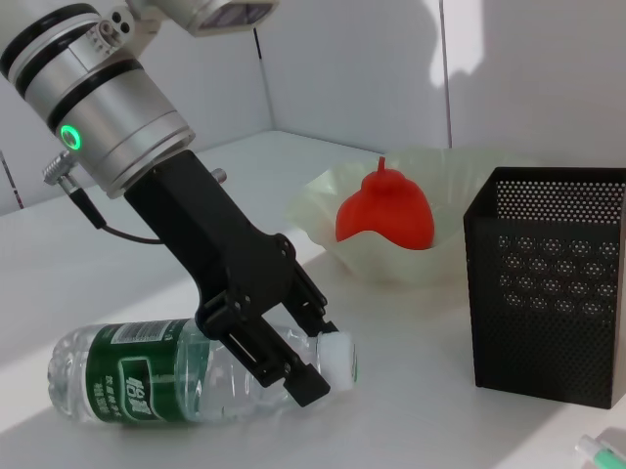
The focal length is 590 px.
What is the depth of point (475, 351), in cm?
33.7
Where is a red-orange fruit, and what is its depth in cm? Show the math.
Pixel: (384, 209)
Edge pixels: (348, 198), (430, 207)
Size in the image = sqrt((430 - 348)^2 + (207 - 198)^2) = 82 px
Real size: about 7.0 cm
Distance = focal length * real size / size in the image = 590 * 7.0 / 82 = 50.4 cm
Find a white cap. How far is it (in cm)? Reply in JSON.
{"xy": [339, 357], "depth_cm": 33.3}
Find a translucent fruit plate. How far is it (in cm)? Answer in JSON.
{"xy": [323, 201], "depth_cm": 55.1}
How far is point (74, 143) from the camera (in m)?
0.278
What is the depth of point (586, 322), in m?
0.298
